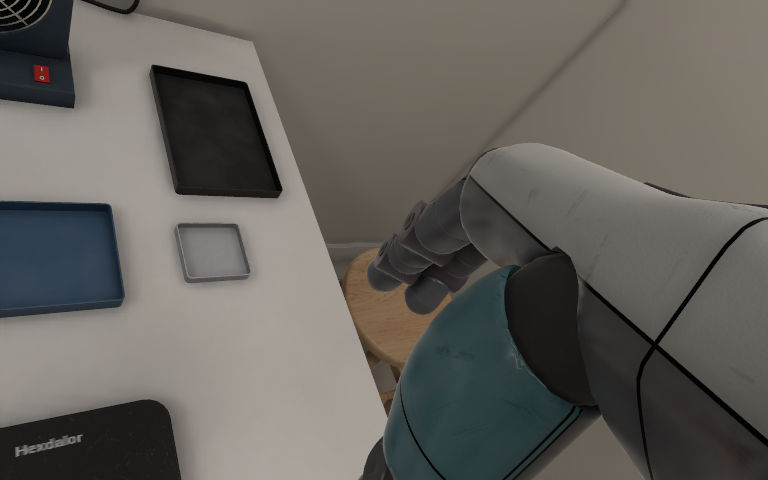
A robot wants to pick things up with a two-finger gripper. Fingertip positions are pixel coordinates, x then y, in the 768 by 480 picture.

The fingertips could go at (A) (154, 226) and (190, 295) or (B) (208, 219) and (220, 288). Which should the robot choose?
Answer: B

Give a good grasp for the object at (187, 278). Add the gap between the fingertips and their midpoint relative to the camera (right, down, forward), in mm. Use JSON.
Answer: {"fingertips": [[169, 254], [251, 251]], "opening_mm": 90, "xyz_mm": [-188, 14, 547]}

